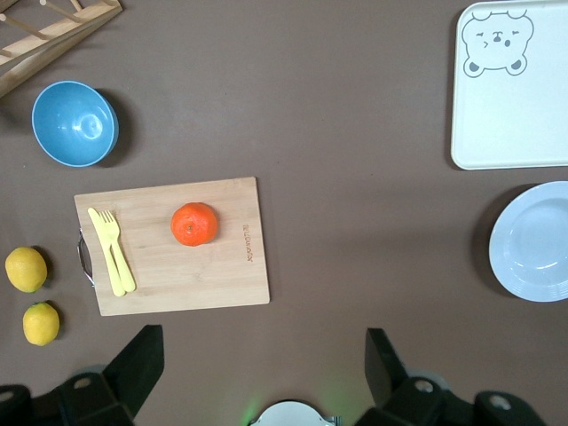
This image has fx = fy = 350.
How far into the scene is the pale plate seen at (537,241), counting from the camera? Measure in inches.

approx. 24.5 in

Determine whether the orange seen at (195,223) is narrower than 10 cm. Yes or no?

yes

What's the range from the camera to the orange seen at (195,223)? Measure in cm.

approx. 56.2 cm

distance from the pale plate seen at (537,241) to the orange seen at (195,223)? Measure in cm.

approx. 60.9 cm

